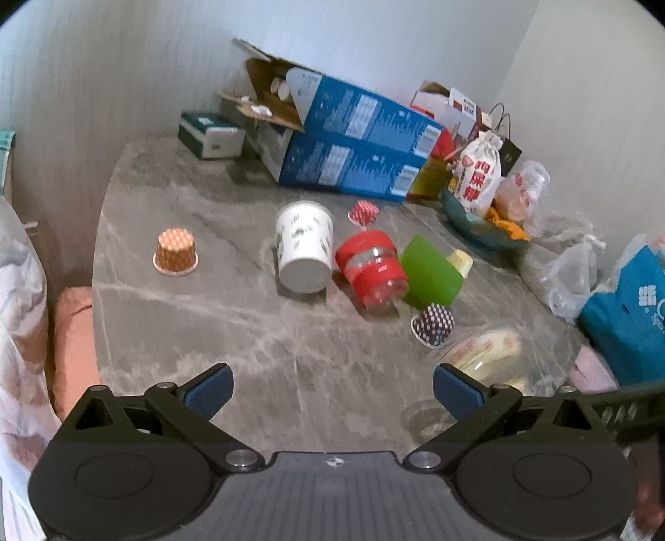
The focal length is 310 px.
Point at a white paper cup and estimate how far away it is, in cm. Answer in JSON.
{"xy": [303, 226], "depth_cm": 31.5}
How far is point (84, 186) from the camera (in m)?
0.505
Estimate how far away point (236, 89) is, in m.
0.554
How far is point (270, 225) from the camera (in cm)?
40.8
